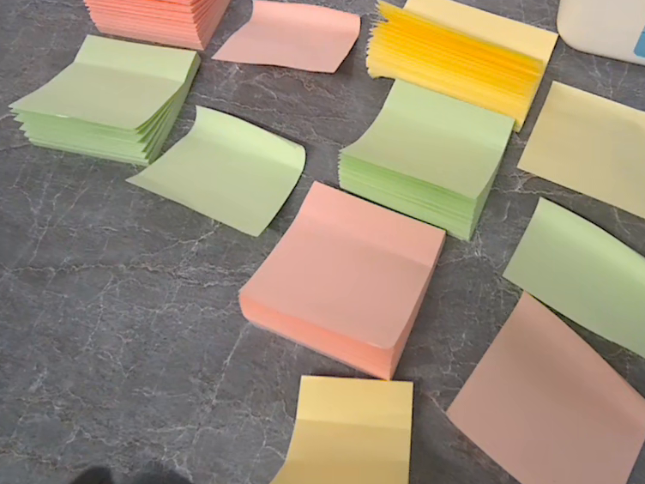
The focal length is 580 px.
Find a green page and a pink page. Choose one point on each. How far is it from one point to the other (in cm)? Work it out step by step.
Green page: pixel (572, 266), depth: about 30.2 cm
Pink page: pixel (550, 409), depth: about 26.6 cm
Offset across the image: about 6.0 cm
Depth offset = 30.2 - 26.6 = 3.6 cm
Distance = sqrt(offset across the image^2 + depth offset^2) = sqrt(6.0^2 + 3.6^2) = 7.0 cm
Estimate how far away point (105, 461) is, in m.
0.268
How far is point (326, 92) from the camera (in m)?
0.379
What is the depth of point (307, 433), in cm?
26.1
